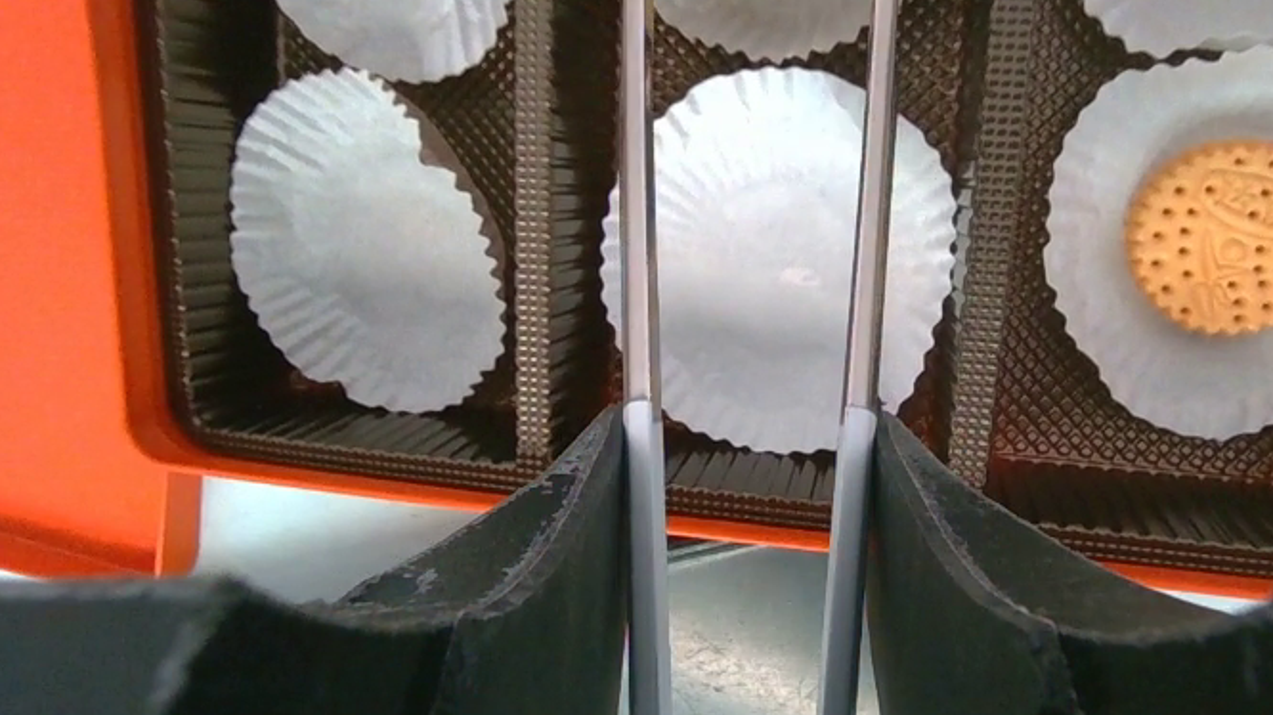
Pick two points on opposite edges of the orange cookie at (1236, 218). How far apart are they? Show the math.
True size ≈ 4.6 cm
Opposite edges: (1236, 142), (1236, 333)
Size in the image = 333 − 142 = 191 px
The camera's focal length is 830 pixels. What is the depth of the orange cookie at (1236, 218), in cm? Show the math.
Distance = focal length × true size / size in the image = 830 × 4.6 / 191 = 20.0 cm
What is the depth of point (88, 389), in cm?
27.7
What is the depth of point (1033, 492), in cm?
20.1
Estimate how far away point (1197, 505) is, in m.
0.197
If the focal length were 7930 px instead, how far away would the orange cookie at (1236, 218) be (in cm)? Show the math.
Distance = focal length × true size / size in the image = 7930 × 4.6 / 191 = 191.0 cm
